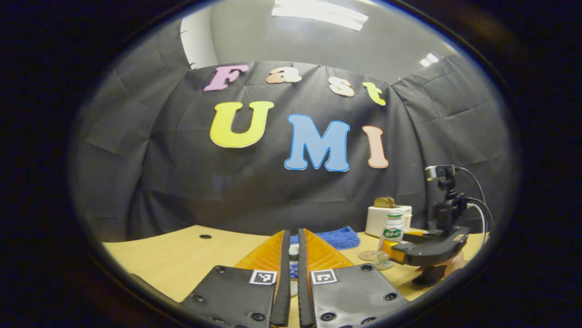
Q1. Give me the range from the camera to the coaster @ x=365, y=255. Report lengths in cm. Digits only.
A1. 37.3

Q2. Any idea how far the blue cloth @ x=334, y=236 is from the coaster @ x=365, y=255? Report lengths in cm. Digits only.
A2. 19.1

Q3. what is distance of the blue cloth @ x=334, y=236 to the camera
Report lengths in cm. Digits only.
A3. 54.9

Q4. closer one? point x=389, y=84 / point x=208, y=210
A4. point x=208, y=210

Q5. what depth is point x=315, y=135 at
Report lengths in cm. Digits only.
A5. 74.6

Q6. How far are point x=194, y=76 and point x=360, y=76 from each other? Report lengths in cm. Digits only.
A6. 139.7

